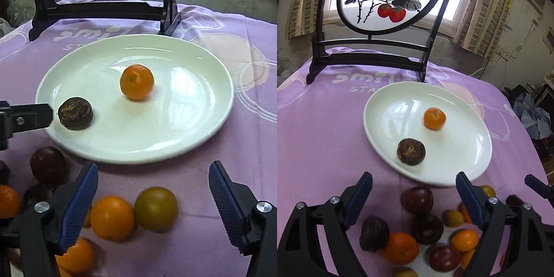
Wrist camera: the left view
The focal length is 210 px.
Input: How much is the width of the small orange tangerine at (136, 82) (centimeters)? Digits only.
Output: 4.2
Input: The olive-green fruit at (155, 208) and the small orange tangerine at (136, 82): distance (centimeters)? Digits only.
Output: 15.4
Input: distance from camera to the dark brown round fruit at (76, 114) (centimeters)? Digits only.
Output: 22.9
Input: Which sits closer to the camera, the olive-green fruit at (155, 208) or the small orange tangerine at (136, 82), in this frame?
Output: olive-green fruit
